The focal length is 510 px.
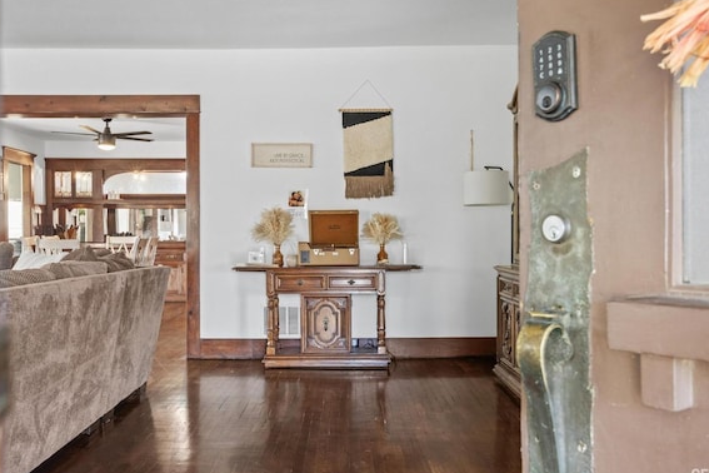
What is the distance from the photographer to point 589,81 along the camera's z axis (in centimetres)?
82

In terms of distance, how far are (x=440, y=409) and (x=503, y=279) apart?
115cm

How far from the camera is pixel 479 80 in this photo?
474cm

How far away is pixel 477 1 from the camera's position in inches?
152

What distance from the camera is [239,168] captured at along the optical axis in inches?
185

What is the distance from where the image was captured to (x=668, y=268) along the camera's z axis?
0.77 metres

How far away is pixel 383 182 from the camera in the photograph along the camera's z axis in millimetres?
4671

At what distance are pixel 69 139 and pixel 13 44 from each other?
4.38 metres

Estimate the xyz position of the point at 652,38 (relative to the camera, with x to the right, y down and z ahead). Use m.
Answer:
(0.42, -0.28, 0.74)

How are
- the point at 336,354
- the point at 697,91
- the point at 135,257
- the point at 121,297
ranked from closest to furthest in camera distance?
the point at 697,91
the point at 121,297
the point at 336,354
the point at 135,257

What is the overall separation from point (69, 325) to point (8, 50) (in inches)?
145

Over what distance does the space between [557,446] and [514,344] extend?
283cm

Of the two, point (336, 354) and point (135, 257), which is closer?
point (336, 354)

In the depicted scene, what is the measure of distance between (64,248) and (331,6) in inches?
219

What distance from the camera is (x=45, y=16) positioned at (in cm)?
399

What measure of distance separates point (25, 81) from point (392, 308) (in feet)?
13.1

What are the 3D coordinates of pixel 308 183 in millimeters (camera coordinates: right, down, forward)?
(-429, -489, 4695)

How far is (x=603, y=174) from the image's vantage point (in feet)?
2.66

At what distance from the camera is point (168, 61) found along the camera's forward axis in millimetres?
4697

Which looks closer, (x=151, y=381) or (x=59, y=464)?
(x=59, y=464)

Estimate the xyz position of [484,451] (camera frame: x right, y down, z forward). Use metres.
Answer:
(0.65, 1.08, 2.58)

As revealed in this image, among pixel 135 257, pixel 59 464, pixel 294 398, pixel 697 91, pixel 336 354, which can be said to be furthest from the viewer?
pixel 135 257

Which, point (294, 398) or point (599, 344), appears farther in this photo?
point (294, 398)
